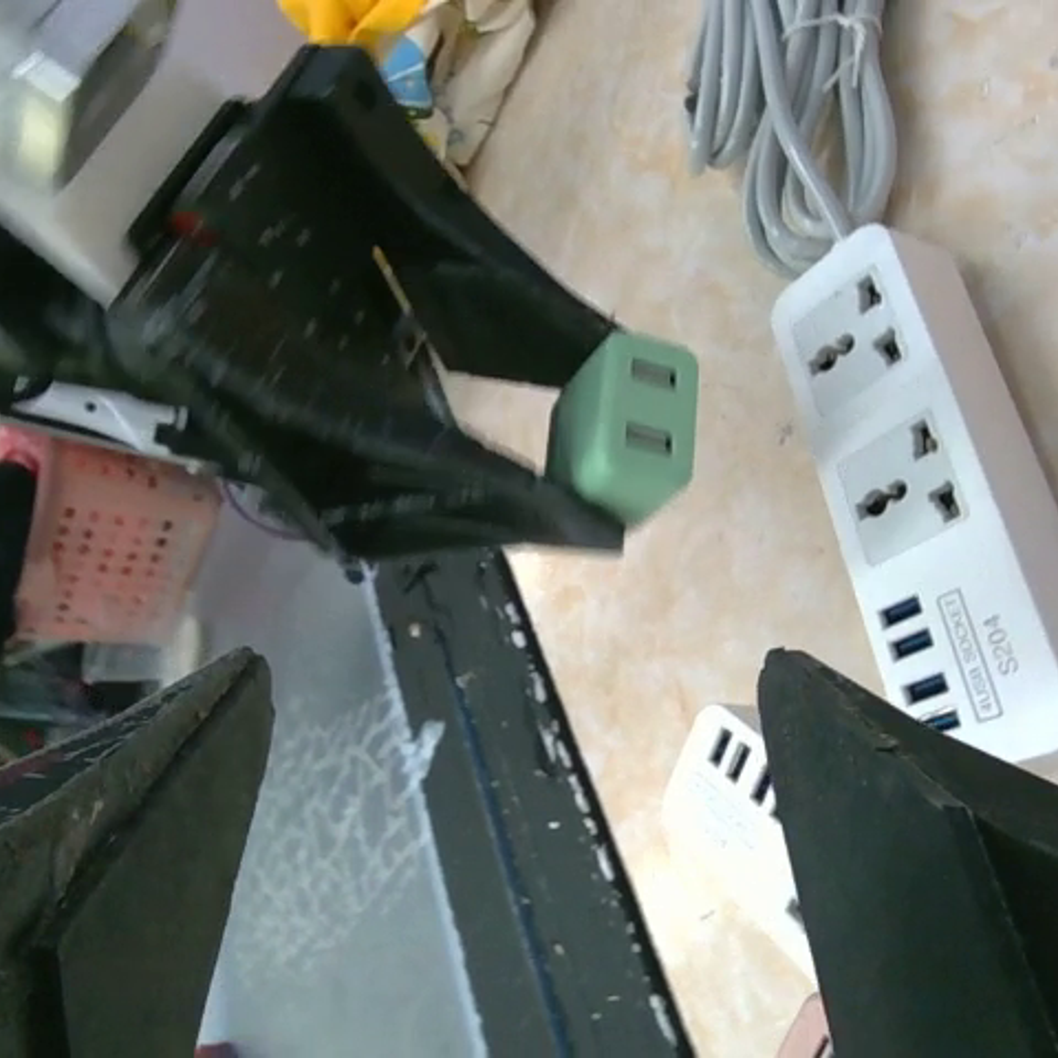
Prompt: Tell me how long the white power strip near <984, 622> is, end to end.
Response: 15.4 centimeters.

